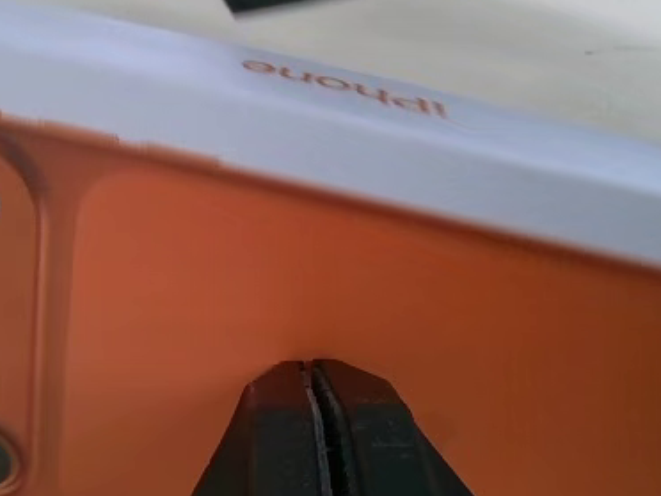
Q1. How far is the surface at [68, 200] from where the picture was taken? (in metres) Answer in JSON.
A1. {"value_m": 0.092}

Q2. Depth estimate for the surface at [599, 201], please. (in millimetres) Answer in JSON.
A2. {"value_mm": 91}

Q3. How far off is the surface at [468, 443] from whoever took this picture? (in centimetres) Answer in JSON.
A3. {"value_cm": 10.2}

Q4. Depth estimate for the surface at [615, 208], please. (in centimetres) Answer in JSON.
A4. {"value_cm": 9.1}

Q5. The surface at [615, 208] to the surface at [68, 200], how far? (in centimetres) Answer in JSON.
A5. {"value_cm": 7.0}

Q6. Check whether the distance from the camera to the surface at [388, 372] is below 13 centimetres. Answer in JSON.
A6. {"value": true}

